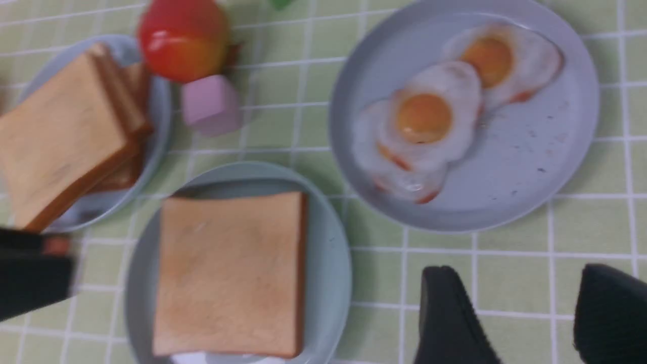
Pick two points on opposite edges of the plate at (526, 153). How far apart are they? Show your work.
Real span ≈ 18.6 cm
Edge pixels: (329, 116), (597, 116)
Span in pixels = 597 − 329 = 268 px
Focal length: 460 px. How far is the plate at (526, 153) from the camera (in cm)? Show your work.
Distance = focal length × real span / span in pixels = 460 × 18.6 / 268 = 31.9 cm
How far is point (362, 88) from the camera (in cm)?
37.2
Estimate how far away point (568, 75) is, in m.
0.32
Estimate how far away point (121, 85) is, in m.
0.41
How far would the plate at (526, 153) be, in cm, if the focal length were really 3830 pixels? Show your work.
Distance = focal length × real span / span in pixels = 3830 × 18.6 / 268 = 265.8 cm
